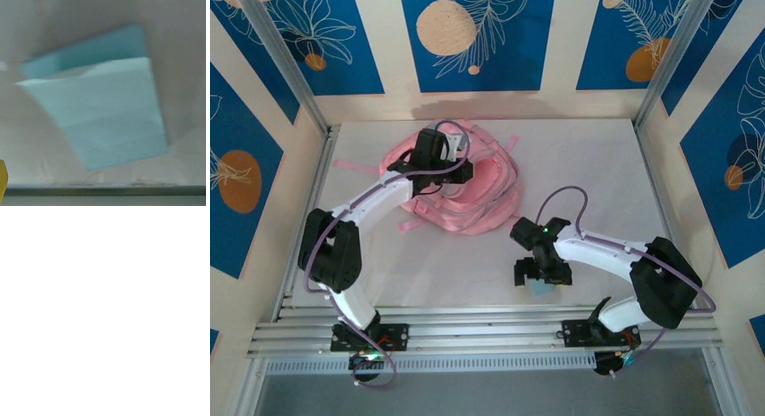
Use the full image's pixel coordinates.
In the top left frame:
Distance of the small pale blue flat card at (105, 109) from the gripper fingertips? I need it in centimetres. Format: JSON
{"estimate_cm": 2.8}

